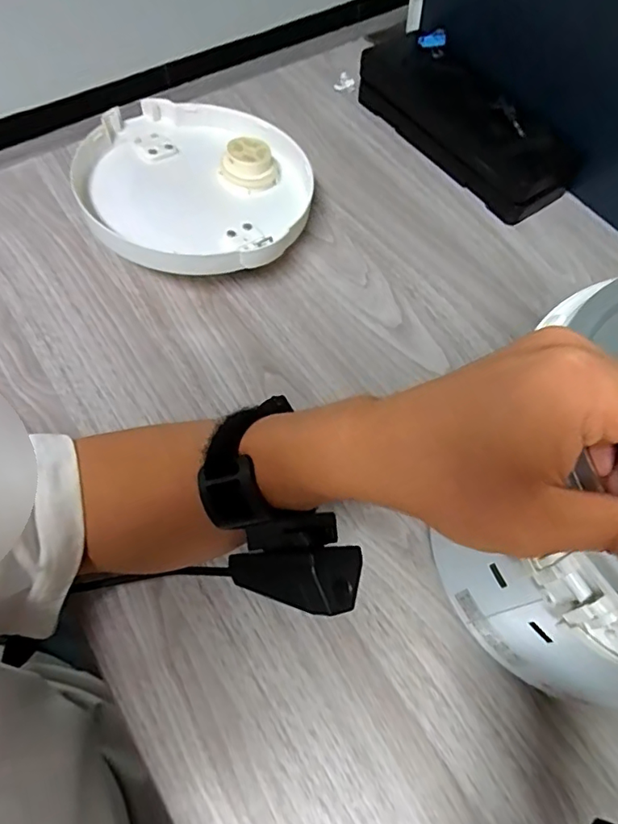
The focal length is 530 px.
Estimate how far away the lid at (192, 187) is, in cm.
49.5
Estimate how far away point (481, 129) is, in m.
0.52
